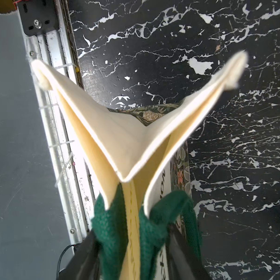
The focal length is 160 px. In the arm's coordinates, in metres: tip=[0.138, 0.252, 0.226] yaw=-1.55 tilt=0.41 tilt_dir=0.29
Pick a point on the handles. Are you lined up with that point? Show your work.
Handles: at (111, 217)
Where the gripper would land: (135, 231)
Gap right in the image ≈ -0.010 m
Gap up in the image ≈ 0.019 m
Image right, in the arm's axes = (cos(yaw), sin(yaw)) = (cos(-1.55), sin(-1.55)) = (0.021, -1.000)
Image up, in the arm's axes = (-sin(yaw), cos(yaw)) = (1.000, 0.021)
Move = gap right × image right + gap up × image up = -0.010 × (0.021, -1.000) + 0.019 × (1.000, 0.021) = (0.019, 0.010) m
New position = tip + move = (0.138, 0.252) + (0.019, 0.010) = (0.157, 0.262) m
Distance to move = √(0.019² + 0.010²) = 0.021 m
Lined up (within 0.02 m)? 0.021 ≥ 0.02, so no
